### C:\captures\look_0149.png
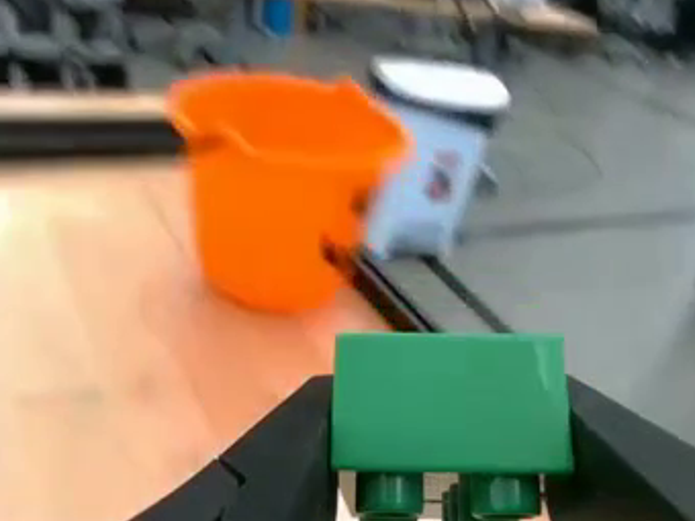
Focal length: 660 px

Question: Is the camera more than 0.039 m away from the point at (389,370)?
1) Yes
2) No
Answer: 1

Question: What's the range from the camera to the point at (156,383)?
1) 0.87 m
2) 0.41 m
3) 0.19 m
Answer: 2

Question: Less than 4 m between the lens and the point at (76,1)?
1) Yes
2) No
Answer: 1

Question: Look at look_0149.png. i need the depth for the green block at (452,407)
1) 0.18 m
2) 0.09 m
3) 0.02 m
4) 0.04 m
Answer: 2

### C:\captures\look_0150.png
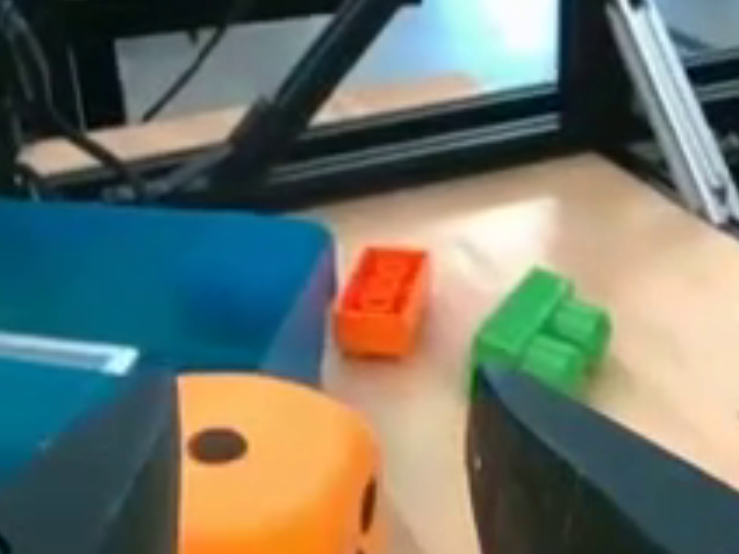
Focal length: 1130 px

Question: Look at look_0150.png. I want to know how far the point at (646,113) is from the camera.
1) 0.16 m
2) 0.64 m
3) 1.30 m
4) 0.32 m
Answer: 2

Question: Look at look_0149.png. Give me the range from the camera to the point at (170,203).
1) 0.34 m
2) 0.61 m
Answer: 2

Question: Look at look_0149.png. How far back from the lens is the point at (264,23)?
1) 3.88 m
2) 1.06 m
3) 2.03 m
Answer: 1

